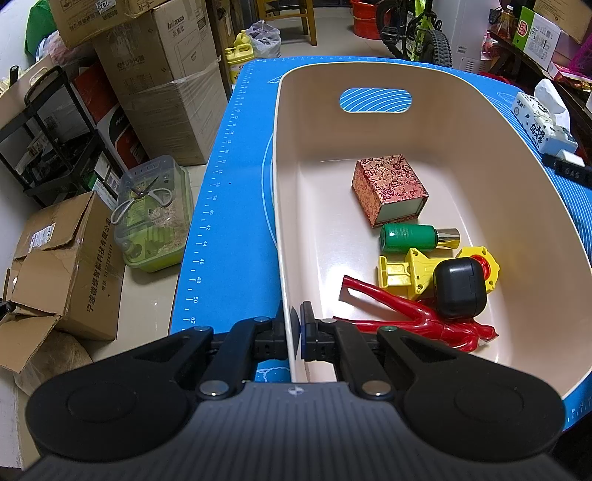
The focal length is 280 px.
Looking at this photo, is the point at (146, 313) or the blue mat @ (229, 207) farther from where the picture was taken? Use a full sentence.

Of the point at (146, 313) and the blue mat @ (229, 207), the camera is farther from the point at (146, 313).

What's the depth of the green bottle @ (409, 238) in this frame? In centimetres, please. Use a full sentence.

The range from the camera to the green bottle @ (409, 238) is 22.6 centimetres.

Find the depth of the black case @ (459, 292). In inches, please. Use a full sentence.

The distance between the lens and the black case @ (459, 292) is 7.3 inches.

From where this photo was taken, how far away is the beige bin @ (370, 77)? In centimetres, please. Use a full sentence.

The beige bin @ (370, 77) lies at roughly 24.0 centimetres from the camera.

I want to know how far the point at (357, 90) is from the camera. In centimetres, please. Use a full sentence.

From where the picture was taken, the point at (357, 90) is about 40.6 centimetres away.

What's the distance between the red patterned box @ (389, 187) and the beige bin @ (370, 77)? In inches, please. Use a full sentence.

A string stretched from the red patterned box @ (389, 187) to the beige bin @ (370, 77) would measure 4.7 inches.

